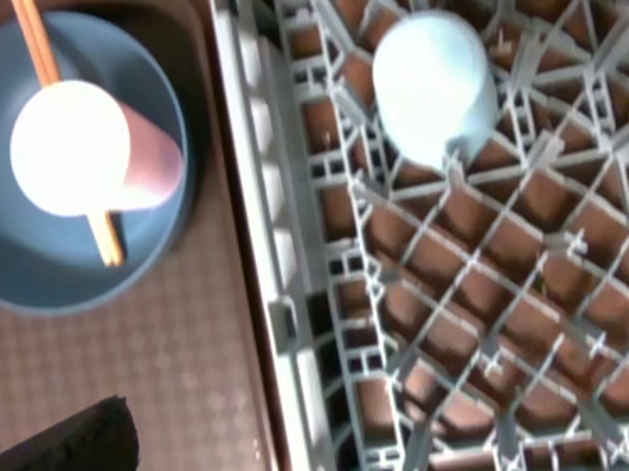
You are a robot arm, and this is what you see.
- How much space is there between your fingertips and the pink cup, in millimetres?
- Looks like 288 millimeters.
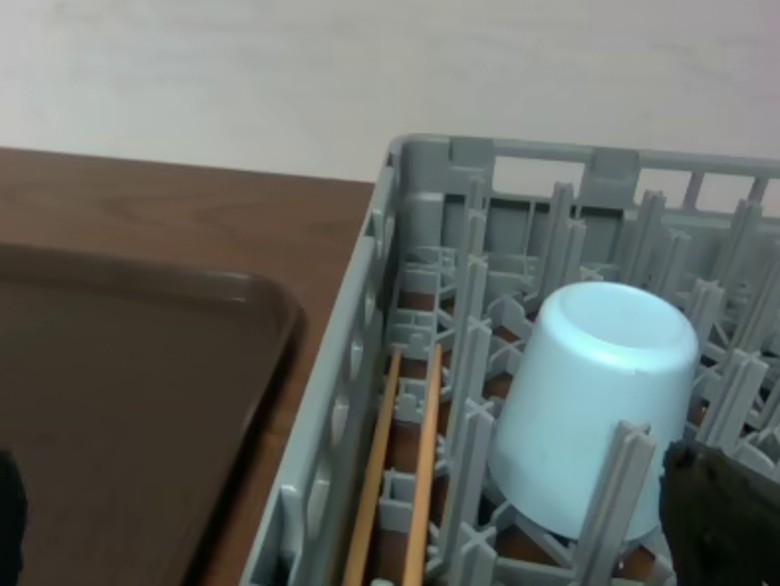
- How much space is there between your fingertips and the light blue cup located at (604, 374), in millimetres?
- Looks like 165 millimeters.
